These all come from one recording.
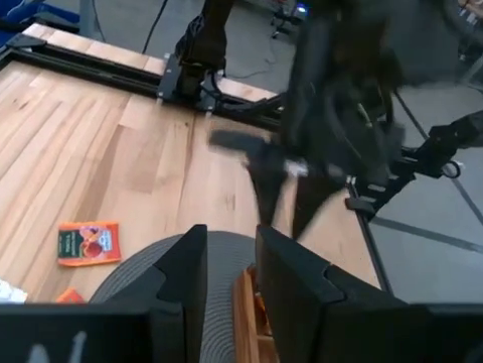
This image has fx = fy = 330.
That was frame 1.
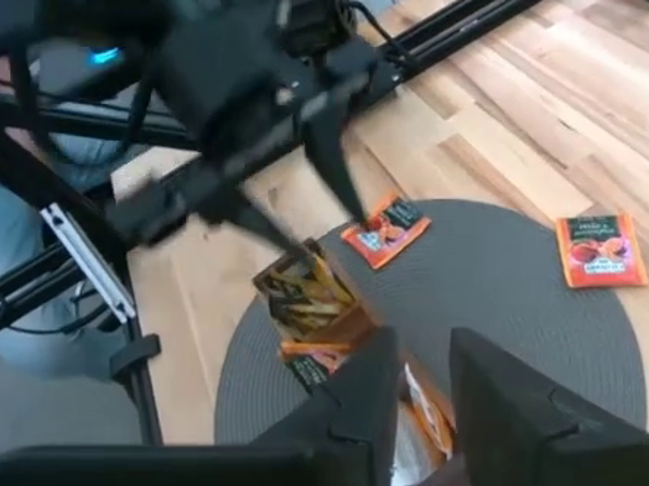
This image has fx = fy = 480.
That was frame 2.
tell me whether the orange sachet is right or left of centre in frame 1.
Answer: Left.
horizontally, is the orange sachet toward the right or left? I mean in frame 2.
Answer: Right.
